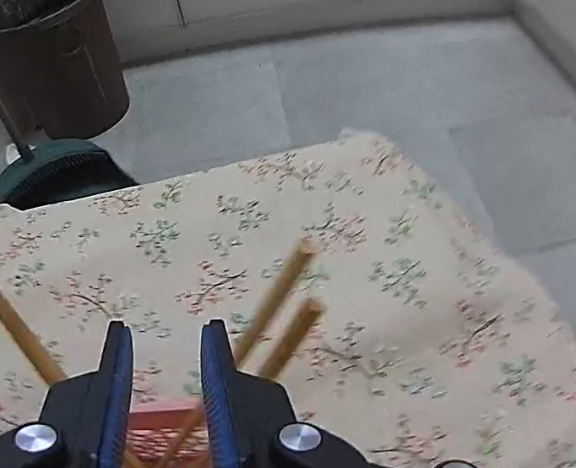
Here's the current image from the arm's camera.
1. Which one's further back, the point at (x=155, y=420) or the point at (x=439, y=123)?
The point at (x=439, y=123).
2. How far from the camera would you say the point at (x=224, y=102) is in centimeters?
105.1 centimetres.
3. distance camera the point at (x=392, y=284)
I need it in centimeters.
41.1 centimetres.
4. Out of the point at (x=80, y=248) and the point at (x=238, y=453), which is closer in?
The point at (x=238, y=453).
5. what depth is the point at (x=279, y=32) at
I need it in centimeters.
116.0 centimetres.
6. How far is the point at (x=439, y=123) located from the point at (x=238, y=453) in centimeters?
95.3 centimetres.
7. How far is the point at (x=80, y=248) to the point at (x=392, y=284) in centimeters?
28.2 centimetres.
